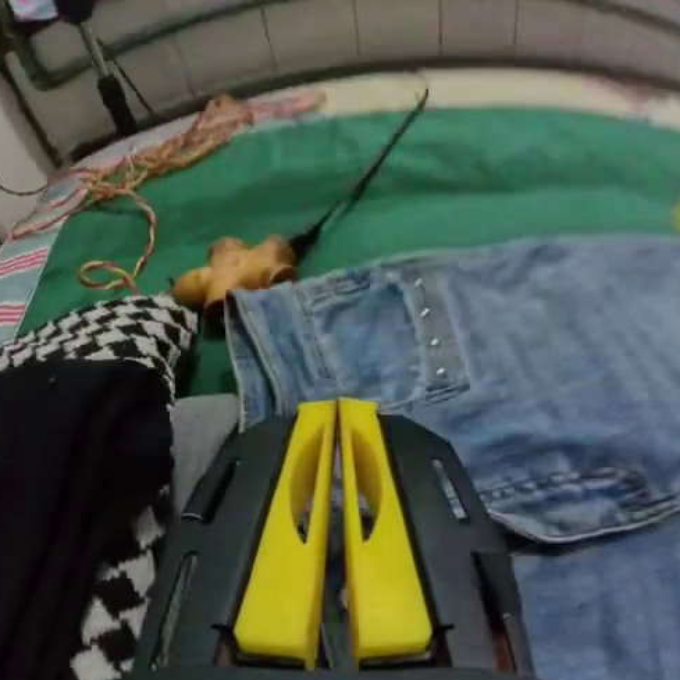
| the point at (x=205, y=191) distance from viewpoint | 23 inches |
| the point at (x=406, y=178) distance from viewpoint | 21 inches |
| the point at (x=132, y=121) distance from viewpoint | 38 inches |
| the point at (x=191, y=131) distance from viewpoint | 28 inches |
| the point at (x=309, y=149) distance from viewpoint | 24 inches |
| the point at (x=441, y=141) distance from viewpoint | 23 inches |
